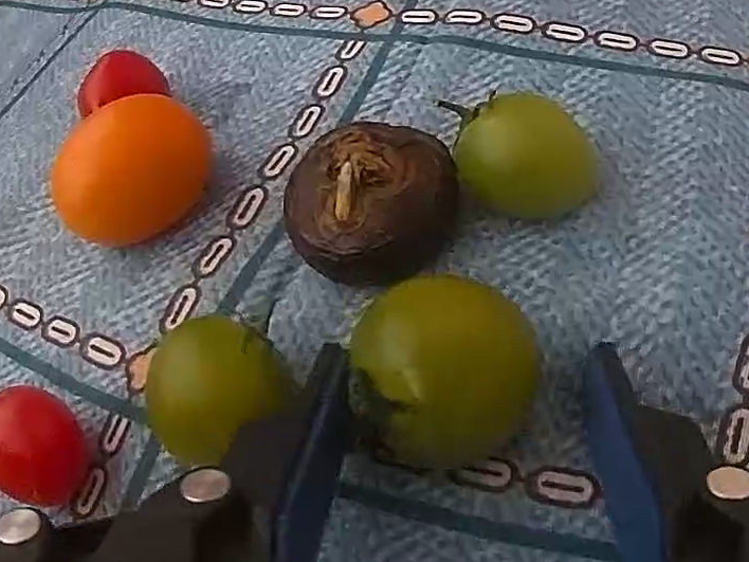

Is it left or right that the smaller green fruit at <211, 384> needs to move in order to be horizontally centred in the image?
Right.
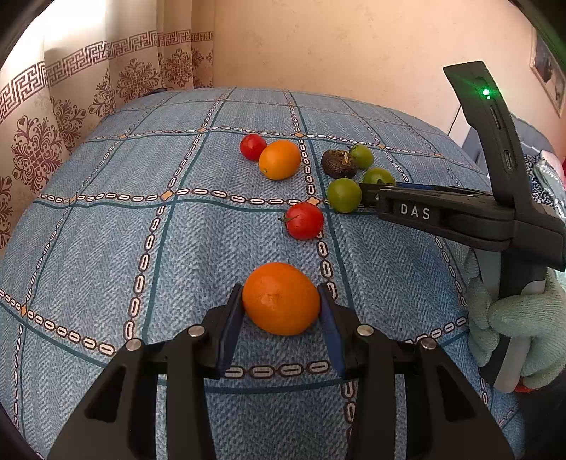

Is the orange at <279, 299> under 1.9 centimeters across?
No.
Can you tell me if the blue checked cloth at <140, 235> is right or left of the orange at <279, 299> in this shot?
Left.
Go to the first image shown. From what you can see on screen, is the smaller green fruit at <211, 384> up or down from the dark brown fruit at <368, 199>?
Down.
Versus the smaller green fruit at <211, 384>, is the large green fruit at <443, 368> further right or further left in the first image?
Right.
